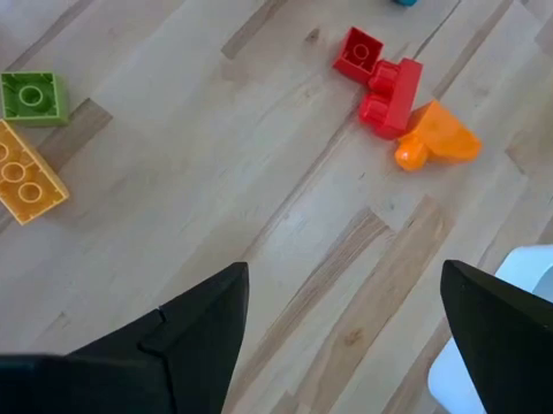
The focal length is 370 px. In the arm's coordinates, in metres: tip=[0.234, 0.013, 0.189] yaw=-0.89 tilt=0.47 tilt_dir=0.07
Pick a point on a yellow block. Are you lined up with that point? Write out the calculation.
Yellow block: pixel (9, 170)
Spot straight below the gripper: (257, 242)
Gap right in the image ≈ -0.165 m
Gap up in the image ≈ 0.051 m
Image right, in the arm's axes = (cos(yaw), sin(yaw)) = (cos(-0.89), sin(-0.89)) = (0.629, -0.777)
Image up, in the arm's axes = (-sin(yaw), cos(yaw)) = (0.777, 0.629)
Move = gap right * image right + gap up * image up = -0.165 * (0.629, -0.777) + 0.051 * (0.777, 0.629) = (-0.064, 0.160) m
Target = tip + move = (0.234, 0.013) + (-0.064, 0.160) = (0.170, 0.173) m
Length of the move = sqrt((-0.064)^2 + 0.160^2) = 0.172 m
Lined up (within 0.02 m)? 0.172 >= 0.02, so no
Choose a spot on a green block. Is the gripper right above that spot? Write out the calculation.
Green block: pixel (33, 97)
Spot straight below the gripper: (257, 242)
Gap right in the image ≈ -0.155 m
Gap up in the image ≈ 0.102 m
Image right, in the arm's axes = (cos(yaw), sin(yaw)) = (cos(-0.89), sin(-0.89)) = (0.629, -0.777)
Image up, in the arm's axes = (-sin(yaw), cos(yaw)) = (0.777, 0.629)
Move = gap right * image right + gap up * image up = -0.155 * (0.629, -0.777) + 0.102 * (0.777, 0.629) = (-0.018, 0.185) m
Target = tip + move = (0.234, 0.013) + (-0.018, 0.185) = (0.216, 0.198) m
Length of the move = sqrt((-0.018)^2 + 0.185^2) = 0.186 m
Lined up (within 0.02 m)? 0.186 >= 0.02, so no
